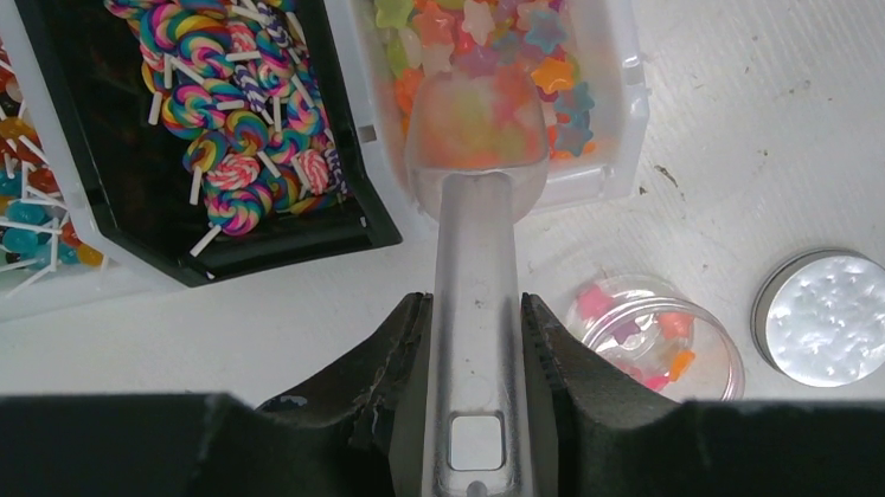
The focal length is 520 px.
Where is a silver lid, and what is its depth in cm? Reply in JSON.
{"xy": [828, 307], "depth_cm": 29.9}
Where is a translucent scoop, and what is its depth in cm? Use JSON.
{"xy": [476, 153], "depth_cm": 17.3}
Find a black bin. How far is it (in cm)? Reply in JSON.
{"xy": [128, 153], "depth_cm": 23.9}
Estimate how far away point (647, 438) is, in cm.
4.1
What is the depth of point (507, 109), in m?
0.182
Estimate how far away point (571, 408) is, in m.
0.068
